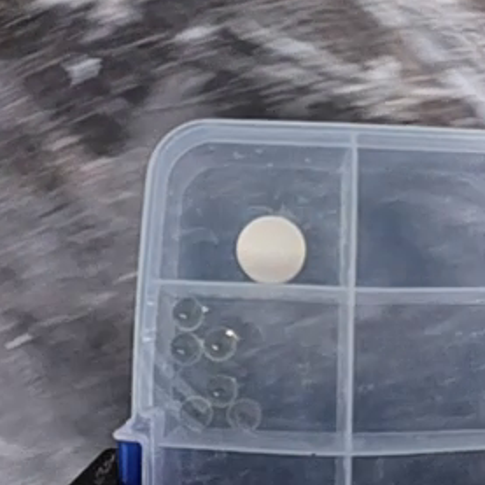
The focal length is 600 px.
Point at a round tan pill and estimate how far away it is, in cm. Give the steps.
Location: (270, 242)
Edges: (237, 249), (305, 249)
Size in the image = 305 − 237 = 68 px
True size ≈ 1.3 cm
Distance from the camera = focal length × true size / size in the image = 600 × 1.3 / 68 = 11.5 cm
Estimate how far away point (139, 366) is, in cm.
9.9
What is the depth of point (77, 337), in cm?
10.2
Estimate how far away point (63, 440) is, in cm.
9.7
